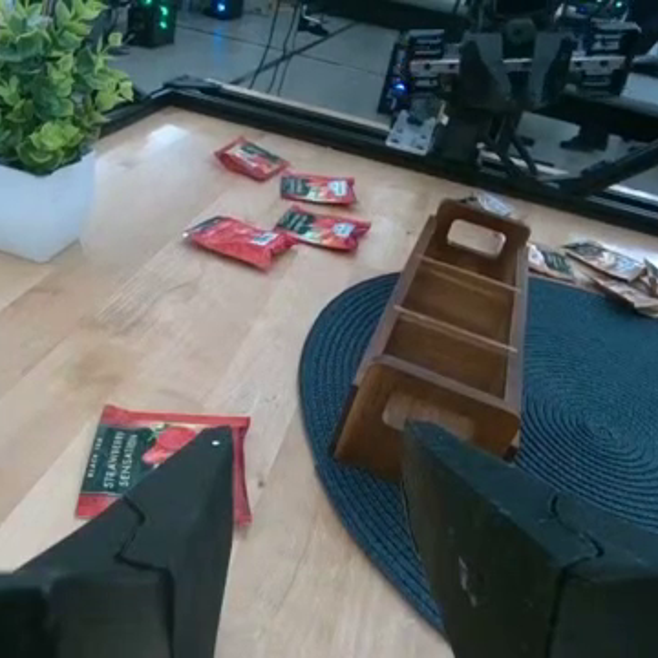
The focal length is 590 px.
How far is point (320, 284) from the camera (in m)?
0.450
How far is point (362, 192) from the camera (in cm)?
61.7
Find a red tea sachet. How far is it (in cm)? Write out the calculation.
Location: (329, 231)
Edge pixels: (282, 219), (358, 237)
Span in pixels = sqrt((358 - 282)^2 + (237 - 219)^2) = 78 px
Actual span: about 6.9 cm
Distance = focal length * actual span / span in pixels = 590 * 6.9 / 78 = 52.2 cm
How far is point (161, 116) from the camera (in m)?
0.719
